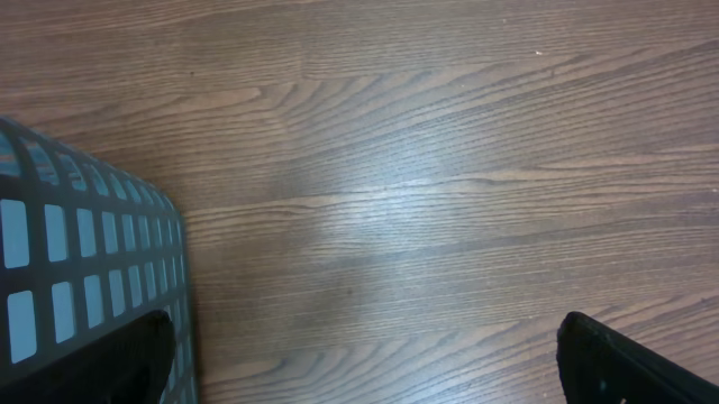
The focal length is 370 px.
* **point (290, 112) distance to camera (centimeters):** 39.2
* **point (438, 89) / point (290, 112) distance (centimeters):** 16.5
* **point (133, 112) / point (494, 360) distance (centimeters):** 46.7
* **lens-to-point (494, 360) distance (centimeters):** 38.9
* **point (553, 242) distance from point (235, 310) (centimeters):** 34.9
* **point (133, 112) camera distance (centimeters):** 38.2
* **point (265, 193) depth (centimeters):** 38.6
